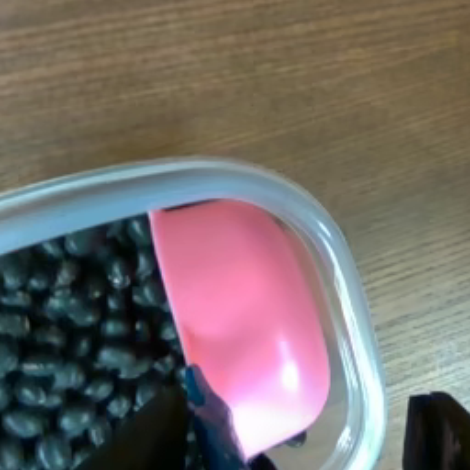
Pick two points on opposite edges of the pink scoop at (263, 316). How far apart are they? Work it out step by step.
Physical size ≈ 3.8 cm
Edge pixels: (180, 340), (314, 302)
Apparent size = √((314 - 180)² + (340 - 302)²) = 139 px
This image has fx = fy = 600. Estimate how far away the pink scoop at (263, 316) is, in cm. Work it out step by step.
Depth = focal length · physical size / apparent size = 600 · 3.8 / 139 = 16.4 cm
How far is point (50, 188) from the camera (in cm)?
14.3
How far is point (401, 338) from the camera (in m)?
0.26
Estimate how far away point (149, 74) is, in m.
0.21
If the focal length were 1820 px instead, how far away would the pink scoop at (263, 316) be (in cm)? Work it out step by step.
Depth = focal length · physical size / apparent size = 1820 · 3.8 / 139 = 49.8 cm
